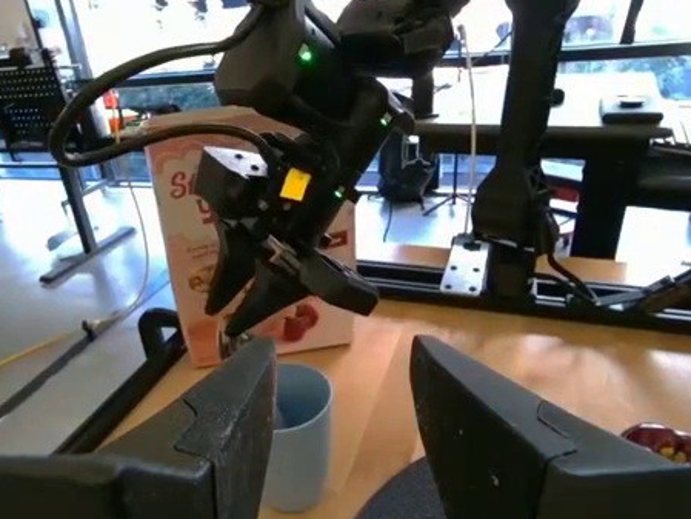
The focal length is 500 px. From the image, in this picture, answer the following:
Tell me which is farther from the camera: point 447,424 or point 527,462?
point 447,424

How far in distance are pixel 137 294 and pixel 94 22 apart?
2.093 m

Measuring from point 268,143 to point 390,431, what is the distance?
288 millimetres

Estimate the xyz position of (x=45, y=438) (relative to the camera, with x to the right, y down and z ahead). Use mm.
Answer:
(-1012, 603, 1567)

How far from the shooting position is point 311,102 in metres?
0.316

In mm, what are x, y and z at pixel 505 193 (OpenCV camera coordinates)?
(178, -74, 581)

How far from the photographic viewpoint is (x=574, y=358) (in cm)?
56.1

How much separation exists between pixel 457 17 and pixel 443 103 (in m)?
0.682

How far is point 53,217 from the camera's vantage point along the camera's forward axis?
135.78 inches

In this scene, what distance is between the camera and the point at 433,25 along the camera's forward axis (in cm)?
34.3

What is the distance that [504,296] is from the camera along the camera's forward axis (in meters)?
0.641

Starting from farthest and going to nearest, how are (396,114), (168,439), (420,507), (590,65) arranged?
(590,65)
(420,507)
(396,114)
(168,439)

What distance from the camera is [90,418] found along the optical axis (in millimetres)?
465

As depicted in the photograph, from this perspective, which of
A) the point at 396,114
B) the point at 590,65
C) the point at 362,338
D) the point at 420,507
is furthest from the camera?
the point at 590,65

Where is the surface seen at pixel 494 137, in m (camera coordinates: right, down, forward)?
(0.264, -0.218, 0.925)

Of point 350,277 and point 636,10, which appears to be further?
point 636,10

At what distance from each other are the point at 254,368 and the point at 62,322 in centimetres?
251.2

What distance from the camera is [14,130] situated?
2.102m

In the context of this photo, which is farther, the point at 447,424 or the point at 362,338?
the point at 362,338

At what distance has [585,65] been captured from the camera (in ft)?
9.631

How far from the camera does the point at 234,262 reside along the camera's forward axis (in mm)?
384

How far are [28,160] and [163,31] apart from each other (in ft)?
5.630

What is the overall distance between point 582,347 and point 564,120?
1.589 feet
